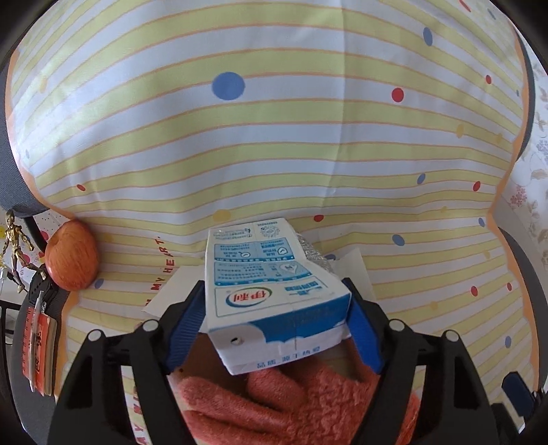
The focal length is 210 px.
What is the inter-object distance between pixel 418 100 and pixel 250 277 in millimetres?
152

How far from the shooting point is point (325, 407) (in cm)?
8.2

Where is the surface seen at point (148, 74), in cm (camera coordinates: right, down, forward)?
(-5.8, -7.3, 6.5)

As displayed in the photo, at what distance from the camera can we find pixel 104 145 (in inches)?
3.47

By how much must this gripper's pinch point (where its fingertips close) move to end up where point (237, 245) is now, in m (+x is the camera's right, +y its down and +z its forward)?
(-0.023, -0.025, 0.006)

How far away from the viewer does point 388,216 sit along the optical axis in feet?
0.603

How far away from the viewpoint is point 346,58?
74 mm

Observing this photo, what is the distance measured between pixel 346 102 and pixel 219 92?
0.065 meters

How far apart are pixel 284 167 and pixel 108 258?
213mm

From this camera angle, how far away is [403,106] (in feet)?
0.318

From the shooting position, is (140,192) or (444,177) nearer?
(140,192)

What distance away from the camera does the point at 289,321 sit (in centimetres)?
8.1

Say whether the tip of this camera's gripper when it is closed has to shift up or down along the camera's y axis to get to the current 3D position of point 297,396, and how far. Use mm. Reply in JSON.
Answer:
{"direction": "down", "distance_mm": 53}

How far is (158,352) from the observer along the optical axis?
0.199ft

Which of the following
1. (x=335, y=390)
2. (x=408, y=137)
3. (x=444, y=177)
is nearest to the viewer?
(x=335, y=390)

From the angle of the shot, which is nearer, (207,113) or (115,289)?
(207,113)

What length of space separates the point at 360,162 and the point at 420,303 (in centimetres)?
12.8

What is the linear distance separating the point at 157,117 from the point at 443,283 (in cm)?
25.6

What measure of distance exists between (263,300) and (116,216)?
15.0cm

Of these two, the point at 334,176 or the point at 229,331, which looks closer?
the point at 229,331

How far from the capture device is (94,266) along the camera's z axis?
167 millimetres

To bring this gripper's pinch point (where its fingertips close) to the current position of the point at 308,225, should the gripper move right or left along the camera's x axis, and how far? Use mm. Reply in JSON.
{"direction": "right", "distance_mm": 31}

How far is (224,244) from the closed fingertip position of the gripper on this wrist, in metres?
0.042

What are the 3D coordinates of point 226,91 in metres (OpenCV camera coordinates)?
(-0.022, -0.065, 0.081)

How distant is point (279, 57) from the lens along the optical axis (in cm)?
7.2

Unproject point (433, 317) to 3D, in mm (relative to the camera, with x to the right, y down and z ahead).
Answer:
(136, 74, 131)

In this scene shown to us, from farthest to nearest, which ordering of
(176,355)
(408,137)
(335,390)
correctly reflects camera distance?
1. (408,137)
2. (335,390)
3. (176,355)
